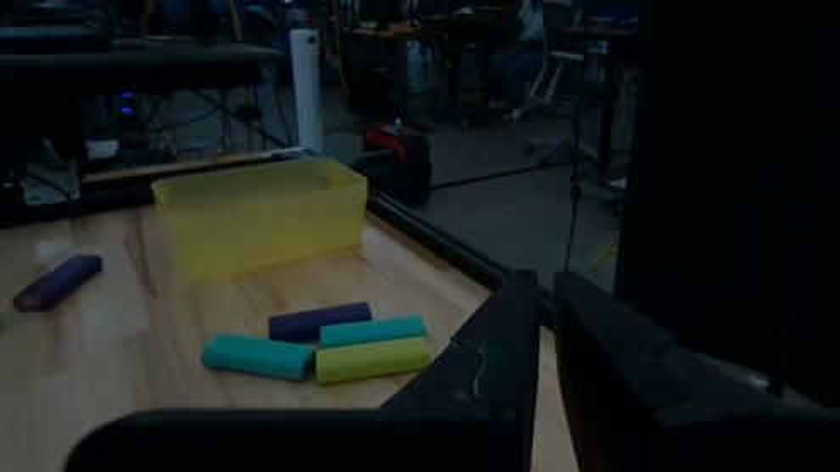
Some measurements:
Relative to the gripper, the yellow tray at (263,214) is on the left.
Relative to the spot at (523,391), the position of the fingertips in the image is higher.
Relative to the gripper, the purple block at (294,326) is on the left.
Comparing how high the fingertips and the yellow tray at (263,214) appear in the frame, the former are lower.
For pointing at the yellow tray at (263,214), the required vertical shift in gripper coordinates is down.
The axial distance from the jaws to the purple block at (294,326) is 25 cm.
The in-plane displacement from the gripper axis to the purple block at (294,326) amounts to 16 cm to the left and 17 cm down.
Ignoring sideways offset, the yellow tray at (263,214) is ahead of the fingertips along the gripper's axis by 37 cm.
